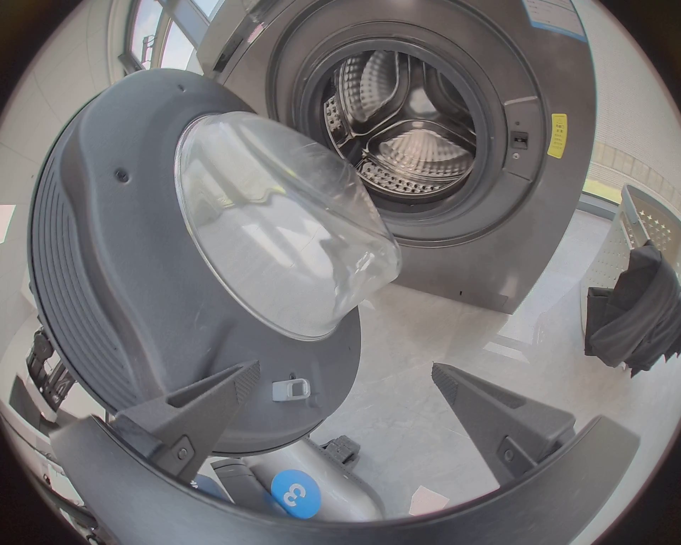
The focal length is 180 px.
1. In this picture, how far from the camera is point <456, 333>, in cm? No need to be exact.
46 cm
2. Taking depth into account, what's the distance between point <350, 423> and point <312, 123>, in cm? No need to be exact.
73 cm
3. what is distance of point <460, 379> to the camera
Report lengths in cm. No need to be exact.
7 cm
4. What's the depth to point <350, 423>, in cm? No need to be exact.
44 cm
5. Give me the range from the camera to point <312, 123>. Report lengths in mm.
283 mm
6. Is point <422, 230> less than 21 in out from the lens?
yes
